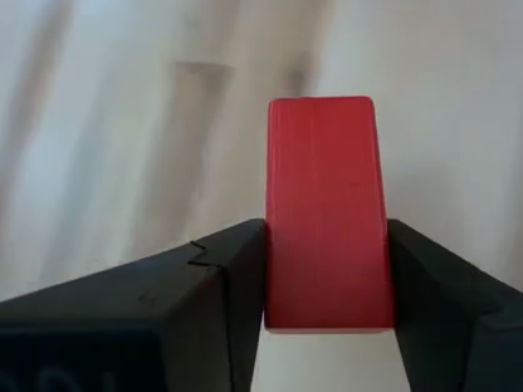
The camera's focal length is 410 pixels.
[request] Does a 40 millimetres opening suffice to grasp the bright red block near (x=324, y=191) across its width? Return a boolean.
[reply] True
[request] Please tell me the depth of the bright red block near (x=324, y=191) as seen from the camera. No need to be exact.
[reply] Looks like 99 millimetres.
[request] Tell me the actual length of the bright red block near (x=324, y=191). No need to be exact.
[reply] It measures roughly 58 millimetres.
